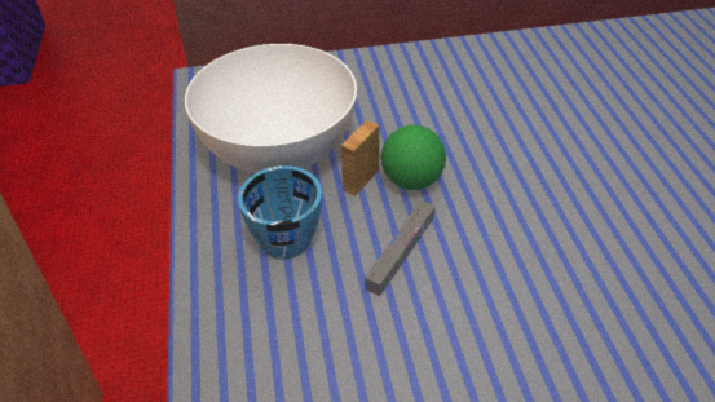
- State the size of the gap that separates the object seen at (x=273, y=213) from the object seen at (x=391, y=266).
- 2.5 inches
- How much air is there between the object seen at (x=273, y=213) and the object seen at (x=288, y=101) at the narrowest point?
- 0.5 inches
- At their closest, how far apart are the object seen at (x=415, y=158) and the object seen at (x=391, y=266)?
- 0.6 inches
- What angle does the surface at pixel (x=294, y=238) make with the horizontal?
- 79°
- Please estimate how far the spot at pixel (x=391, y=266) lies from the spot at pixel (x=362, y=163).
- 4.8 inches
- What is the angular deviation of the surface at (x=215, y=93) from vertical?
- 22°
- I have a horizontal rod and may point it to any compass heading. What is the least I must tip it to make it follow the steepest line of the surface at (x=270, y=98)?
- 51°
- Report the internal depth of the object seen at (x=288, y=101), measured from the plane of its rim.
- 3.0 inches
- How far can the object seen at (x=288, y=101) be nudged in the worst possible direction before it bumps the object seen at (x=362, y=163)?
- 0.5 inches
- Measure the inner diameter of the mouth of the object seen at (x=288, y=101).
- 6.7 inches
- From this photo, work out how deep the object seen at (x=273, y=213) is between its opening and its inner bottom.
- 2.3 inches
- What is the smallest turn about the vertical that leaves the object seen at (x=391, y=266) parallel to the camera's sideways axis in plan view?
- 59°
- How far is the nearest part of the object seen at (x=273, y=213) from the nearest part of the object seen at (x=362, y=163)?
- 1.8 inches
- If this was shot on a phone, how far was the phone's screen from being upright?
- 46°
